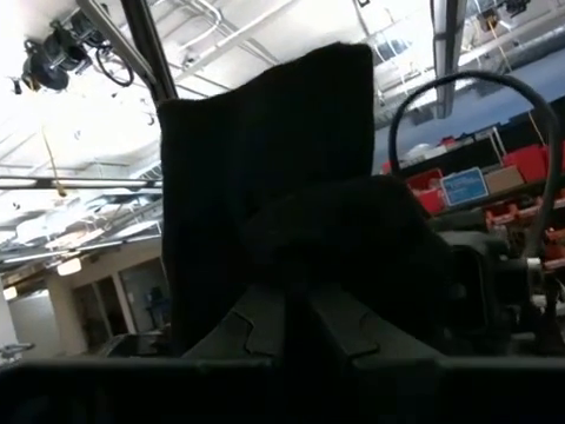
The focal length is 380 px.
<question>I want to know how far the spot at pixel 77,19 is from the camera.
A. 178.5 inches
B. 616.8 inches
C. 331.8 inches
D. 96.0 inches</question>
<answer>D.</answer>
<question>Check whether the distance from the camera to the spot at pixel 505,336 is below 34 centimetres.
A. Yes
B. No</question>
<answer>A.</answer>
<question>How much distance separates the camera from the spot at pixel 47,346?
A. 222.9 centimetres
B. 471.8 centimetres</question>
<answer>B.</answer>
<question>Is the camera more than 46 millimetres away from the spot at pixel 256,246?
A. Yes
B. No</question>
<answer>A.</answer>
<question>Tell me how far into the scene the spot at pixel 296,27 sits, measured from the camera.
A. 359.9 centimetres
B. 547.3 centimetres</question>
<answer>A.</answer>
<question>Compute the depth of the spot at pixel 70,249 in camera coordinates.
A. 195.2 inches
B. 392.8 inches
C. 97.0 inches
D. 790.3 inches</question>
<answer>A.</answer>
